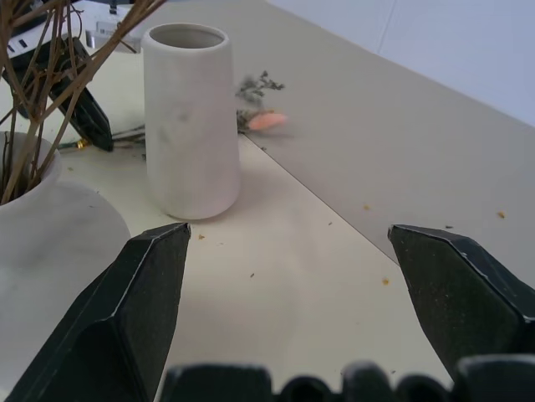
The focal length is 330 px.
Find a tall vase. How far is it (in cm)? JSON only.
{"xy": [190, 106], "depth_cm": 22.0}
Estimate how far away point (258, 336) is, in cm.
22.2
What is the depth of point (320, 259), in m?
0.28
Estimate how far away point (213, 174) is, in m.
0.26
